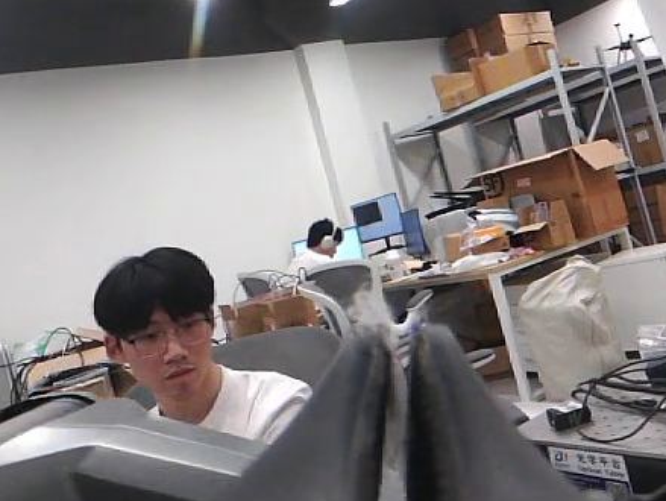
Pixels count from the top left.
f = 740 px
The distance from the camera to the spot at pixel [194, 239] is 15.7 feet.
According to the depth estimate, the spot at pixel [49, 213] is 14.4 feet from the camera.
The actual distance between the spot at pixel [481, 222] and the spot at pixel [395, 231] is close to 4.0 feet.
